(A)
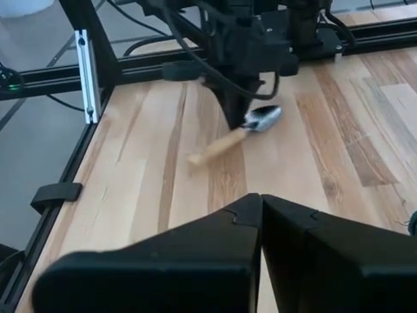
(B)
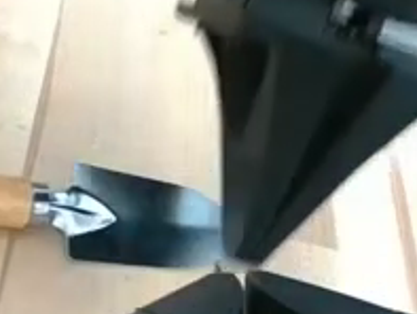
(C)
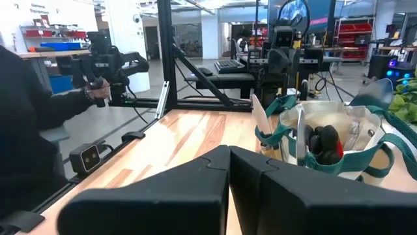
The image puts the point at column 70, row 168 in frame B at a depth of 25 cm.
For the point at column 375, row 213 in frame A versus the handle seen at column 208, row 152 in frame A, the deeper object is the handle seen at column 208, row 152 in frame A.
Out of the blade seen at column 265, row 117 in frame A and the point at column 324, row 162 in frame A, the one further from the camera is the blade seen at column 265, row 117 in frame A.
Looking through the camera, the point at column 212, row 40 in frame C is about 482 cm away.
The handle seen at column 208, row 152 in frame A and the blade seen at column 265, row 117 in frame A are 9 cm apart.
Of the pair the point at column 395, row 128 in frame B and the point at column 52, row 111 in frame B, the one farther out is the point at column 52, row 111 in frame B.
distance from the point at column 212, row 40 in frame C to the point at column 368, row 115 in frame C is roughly 485 cm
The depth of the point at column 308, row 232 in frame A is 6 cm.
